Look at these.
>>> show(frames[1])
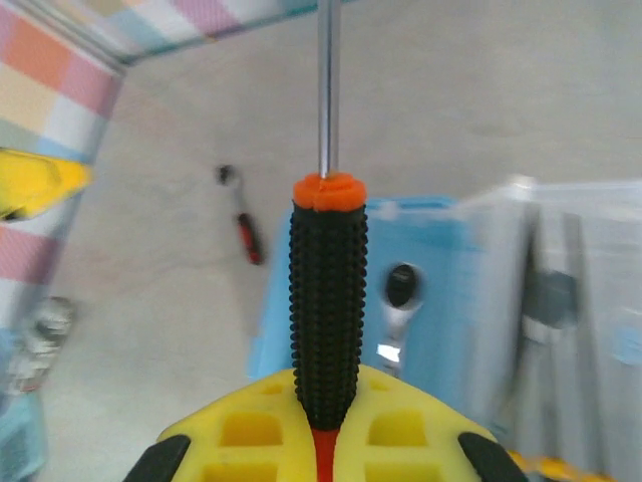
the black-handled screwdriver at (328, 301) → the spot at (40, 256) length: 845mm
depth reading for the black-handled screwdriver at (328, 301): 64mm
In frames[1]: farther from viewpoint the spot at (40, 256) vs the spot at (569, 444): the spot at (40, 256)
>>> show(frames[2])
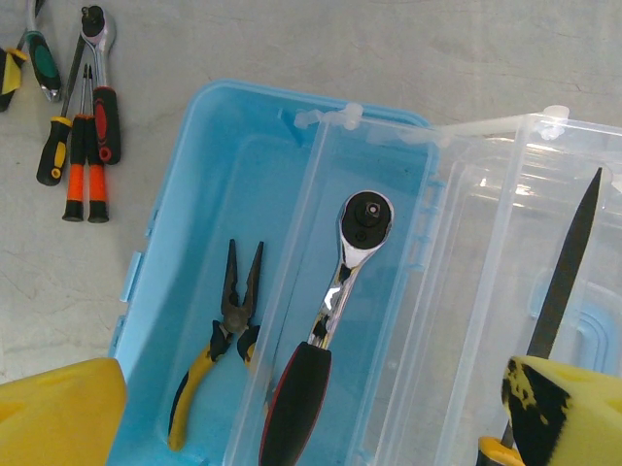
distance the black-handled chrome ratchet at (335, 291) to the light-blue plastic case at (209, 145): 141mm
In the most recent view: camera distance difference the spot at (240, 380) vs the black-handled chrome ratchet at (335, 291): 87mm
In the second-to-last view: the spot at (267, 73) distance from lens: 519mm
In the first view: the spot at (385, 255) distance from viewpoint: 260mm
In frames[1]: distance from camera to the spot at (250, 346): 411mm
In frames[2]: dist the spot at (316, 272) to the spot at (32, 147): 291mm
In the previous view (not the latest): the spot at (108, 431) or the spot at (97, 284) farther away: the spot at (97, 284)
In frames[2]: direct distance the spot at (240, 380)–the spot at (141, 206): 163mm
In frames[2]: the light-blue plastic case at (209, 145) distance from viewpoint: 263mm
